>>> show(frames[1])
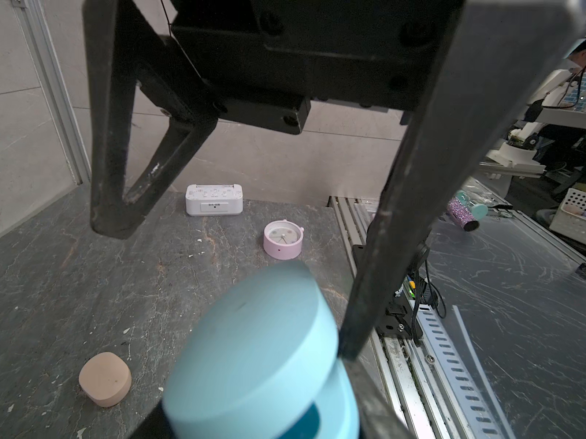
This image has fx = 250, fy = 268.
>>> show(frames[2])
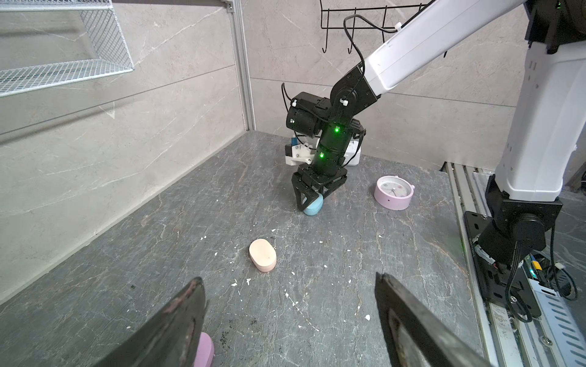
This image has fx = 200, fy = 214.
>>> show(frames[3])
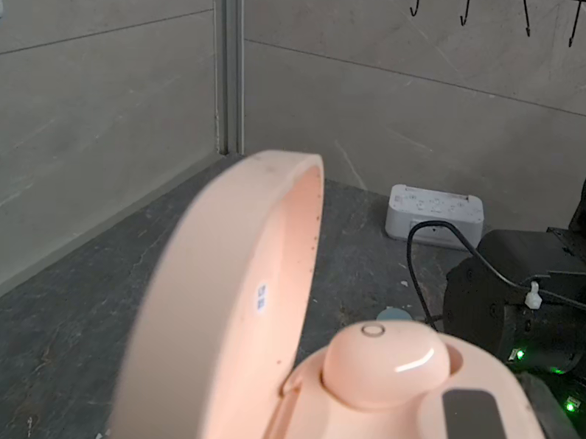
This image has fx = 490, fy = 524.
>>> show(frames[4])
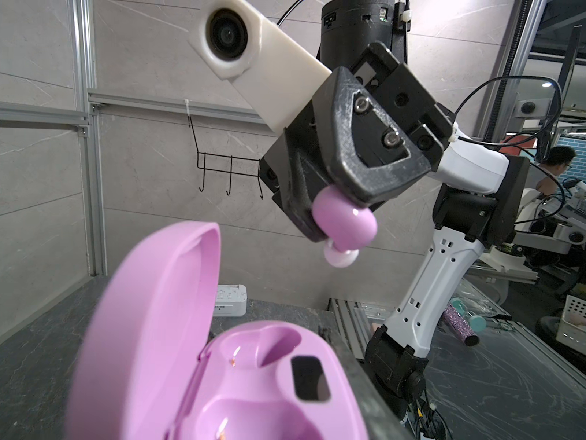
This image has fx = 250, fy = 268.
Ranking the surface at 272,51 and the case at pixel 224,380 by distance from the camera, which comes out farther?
surface at 272,51

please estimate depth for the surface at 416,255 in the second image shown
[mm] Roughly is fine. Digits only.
399

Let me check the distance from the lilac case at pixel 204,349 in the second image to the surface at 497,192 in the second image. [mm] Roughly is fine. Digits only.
487

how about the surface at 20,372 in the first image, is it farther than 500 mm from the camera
Nope

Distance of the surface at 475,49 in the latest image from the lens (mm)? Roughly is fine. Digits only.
639

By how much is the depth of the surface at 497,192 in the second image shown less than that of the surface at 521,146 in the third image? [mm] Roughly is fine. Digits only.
389

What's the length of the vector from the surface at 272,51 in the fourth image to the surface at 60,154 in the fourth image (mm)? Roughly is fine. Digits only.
718

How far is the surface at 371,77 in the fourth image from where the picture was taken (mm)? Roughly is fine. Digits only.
136

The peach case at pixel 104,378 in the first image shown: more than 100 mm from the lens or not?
Yep

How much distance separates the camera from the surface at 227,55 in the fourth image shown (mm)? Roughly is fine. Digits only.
125

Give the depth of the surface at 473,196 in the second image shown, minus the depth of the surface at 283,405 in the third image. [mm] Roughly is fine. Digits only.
441

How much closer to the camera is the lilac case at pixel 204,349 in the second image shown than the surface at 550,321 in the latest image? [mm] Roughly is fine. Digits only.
883

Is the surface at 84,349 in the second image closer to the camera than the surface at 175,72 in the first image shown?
Nope

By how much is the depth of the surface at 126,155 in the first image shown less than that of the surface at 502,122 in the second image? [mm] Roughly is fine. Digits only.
461

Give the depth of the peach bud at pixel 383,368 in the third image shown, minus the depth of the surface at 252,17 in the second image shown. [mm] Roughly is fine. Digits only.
-607

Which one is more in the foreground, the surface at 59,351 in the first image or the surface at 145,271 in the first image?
surface at 59,351 in the first image

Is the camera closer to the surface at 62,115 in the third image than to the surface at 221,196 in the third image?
Nope

